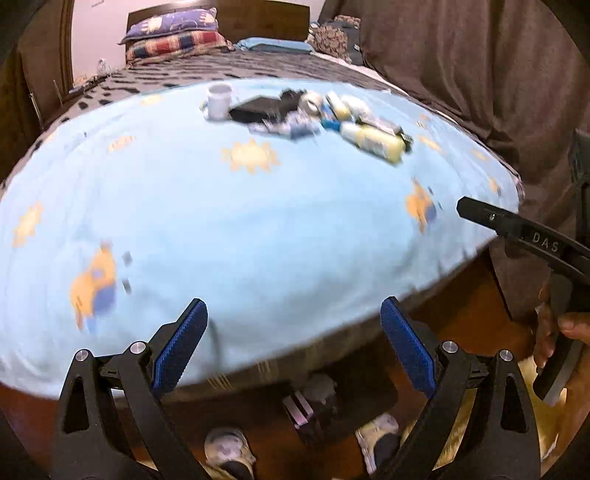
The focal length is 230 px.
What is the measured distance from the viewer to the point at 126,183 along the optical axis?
0.556 feet

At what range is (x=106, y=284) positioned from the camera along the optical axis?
110mm

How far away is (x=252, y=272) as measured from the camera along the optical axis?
14.2 cm

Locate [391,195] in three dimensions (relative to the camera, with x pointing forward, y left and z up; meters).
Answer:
(0.204, -0.093, 0.042)

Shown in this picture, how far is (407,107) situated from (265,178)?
2.033 feet

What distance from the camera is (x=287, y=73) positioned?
583mm

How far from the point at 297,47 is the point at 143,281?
70.92 inches

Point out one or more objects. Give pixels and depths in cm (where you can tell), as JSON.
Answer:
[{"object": "white cup", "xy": [219, 100], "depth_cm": 25.8}, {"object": "pale yellow bottle", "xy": [375, 142], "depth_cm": 23.5}, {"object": "black flat box", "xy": [257, 107], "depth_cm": 27.3}, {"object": "light blue blanket", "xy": [257, 229], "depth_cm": 15.9}, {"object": "brown curtain", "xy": [479, 74]}]

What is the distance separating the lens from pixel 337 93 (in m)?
0.457

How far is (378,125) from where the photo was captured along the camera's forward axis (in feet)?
0.856

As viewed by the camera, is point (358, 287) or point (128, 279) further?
point (358, 287)

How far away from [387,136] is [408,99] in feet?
2.352

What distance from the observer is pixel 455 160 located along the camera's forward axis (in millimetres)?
319

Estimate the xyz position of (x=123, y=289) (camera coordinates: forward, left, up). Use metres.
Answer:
(0.113, 0.112, -0.033)

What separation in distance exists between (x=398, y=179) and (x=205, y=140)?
222 mm

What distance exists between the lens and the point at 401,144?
0.231m

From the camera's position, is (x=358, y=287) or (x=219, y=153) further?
(x=219, y=153)

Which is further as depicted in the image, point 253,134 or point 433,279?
point 253,134
